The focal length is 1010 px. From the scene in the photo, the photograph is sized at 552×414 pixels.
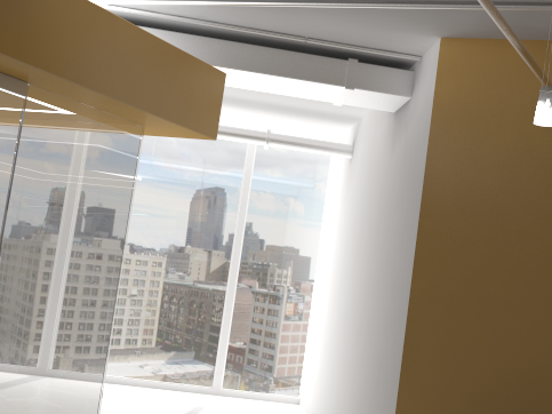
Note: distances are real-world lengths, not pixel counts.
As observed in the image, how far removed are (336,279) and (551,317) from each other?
6.16 metres

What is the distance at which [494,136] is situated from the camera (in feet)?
30.9

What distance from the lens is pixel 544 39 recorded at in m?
9.31

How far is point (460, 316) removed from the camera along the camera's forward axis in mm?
9346

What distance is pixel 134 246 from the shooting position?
17.4m

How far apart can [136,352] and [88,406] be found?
300 inches

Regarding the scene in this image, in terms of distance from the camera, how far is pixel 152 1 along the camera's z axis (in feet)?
32.6

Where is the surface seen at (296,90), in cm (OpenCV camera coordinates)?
(24, -131, 1145)

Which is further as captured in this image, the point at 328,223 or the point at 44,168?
the point at 328,223

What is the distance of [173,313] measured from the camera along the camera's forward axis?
1742 cm

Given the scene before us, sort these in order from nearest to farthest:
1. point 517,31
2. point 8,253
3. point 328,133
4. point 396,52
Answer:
point 8,253 → point 517,31 → point 396,52 → point 328,133

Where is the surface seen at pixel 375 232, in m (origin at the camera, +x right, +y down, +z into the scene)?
(1.19, 0.31, 12.05)

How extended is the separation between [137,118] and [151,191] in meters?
7.92

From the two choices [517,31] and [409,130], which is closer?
[517,31]

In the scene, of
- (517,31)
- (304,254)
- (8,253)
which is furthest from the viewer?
(304,254)

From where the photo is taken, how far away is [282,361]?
17489 mm

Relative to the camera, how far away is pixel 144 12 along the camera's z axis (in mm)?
10456

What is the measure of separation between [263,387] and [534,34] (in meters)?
9.80

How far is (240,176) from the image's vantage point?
17654mm

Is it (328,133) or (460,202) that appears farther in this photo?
(328,133)

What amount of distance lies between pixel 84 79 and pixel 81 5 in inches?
23.5

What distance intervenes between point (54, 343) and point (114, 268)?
3.36 feet

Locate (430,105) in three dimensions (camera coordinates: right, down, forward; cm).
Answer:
(151, -99, 984)
